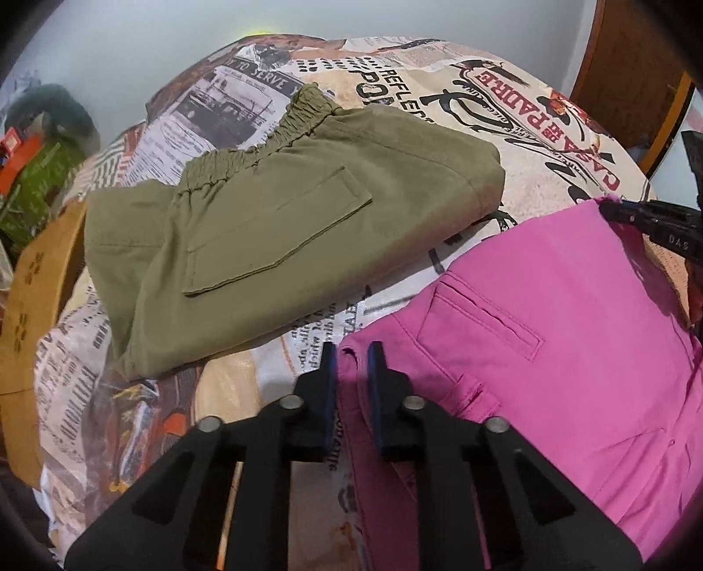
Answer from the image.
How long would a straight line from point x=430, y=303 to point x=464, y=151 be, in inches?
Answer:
Around 3.3 inches.
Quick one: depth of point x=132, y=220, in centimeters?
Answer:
Point x=132, y=220 sits about 17.0 centimeters away.
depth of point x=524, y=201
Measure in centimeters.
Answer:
That's 16.6 centimeters.
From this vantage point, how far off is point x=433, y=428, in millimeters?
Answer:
Maybe 66 millimeters.
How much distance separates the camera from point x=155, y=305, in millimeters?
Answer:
Roughly 138 millimeters.
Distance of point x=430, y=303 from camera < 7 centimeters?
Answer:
nope
